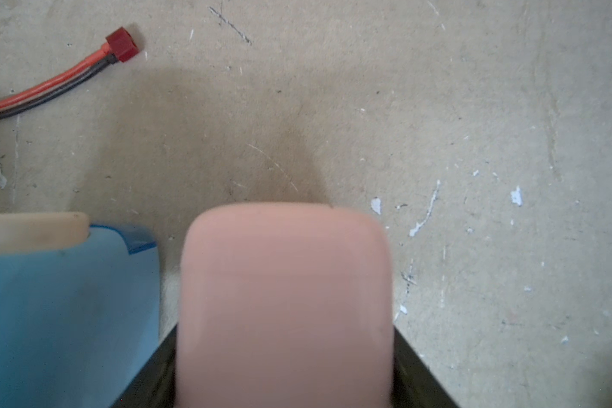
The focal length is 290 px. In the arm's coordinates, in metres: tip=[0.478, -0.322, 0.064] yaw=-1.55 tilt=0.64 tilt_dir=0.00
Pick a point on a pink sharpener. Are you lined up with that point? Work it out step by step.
Pink sharpener: at (286, 291)
Spot straight below the gripper: (287, 328)
Gap right in the image ~ -0.001 m
Gap up in the image ~ 0.019 m
Image right, in the arm's axes = (cos(yaw), sin(yaw)) = (cos(-1.55), sin(-1.55)) = (0.021, -1.000)
Image up, in the arm's axes = (-sin(yaw), cos(yaw)) = (1.000, 0.021)
Move = gap right * image right + gap up * image up = -0.001 * (0.021, -1.000) + 0.019 * (1.000, 0.021) = (0.019, 0.001) m
Goal = tip + move = (0.478, -0.322) + (0.019, 0.001) = (0.497, -0.321) m
Distance to move = sqrt(0.019**2 + 0.001**2) = 0.019 m
Lined up (within 0.02 m)? 0.019 < 0.02, so yes
